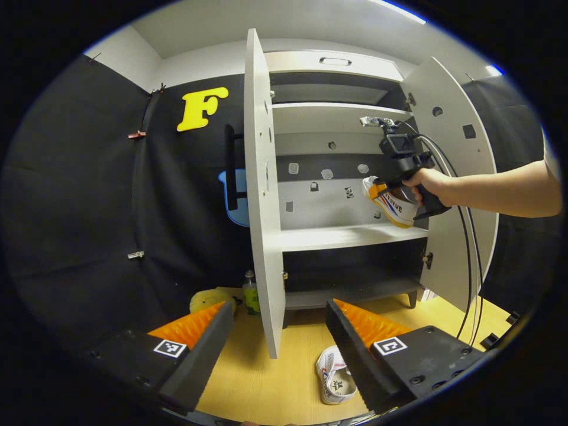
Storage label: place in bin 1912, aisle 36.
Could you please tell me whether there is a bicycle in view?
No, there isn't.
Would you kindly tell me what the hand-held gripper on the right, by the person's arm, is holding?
A white shoe.
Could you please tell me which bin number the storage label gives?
The label gives bin 1912.
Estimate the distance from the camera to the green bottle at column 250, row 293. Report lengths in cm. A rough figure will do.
About 59 cm from the camera.
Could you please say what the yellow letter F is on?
The black fabric covering the wall.
